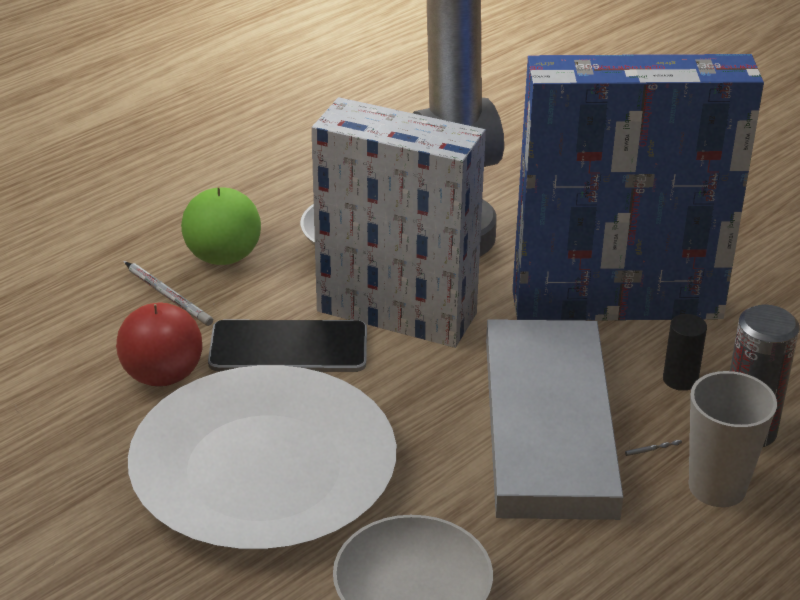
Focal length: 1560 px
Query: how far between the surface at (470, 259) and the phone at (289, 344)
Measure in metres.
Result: Approximately 0.20 metres
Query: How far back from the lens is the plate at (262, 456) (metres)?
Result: Approximately 1.42 metres
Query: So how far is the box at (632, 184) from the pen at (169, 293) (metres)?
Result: Approximately 0.49 metres
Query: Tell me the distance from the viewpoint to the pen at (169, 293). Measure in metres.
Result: Approximately 1.61 metres
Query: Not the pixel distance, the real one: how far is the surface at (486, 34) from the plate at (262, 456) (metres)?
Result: Approximately 0.87 metres
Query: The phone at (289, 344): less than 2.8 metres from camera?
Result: Yes
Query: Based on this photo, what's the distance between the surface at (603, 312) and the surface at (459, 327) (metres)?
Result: Approximately 0.15 metres
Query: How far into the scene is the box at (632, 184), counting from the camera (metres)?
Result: Approximately 1.50 metres
